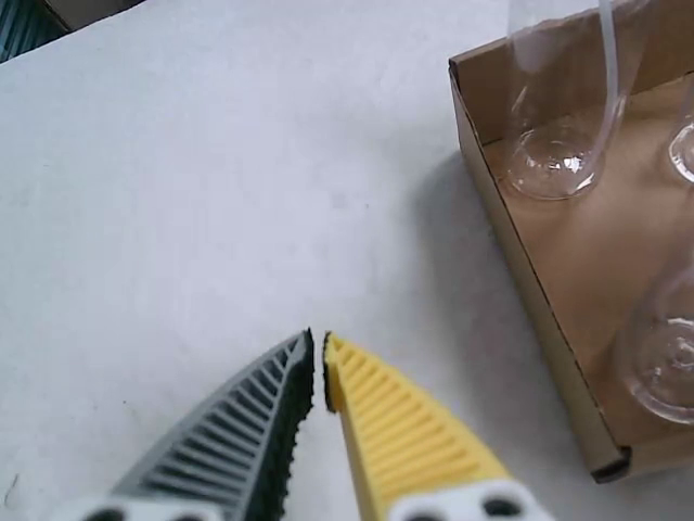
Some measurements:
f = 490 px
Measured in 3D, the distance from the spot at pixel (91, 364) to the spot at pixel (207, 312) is 6.2 cm.
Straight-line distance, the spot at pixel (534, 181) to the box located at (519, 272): 5.1 cm.
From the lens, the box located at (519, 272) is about 19.1 cm away.
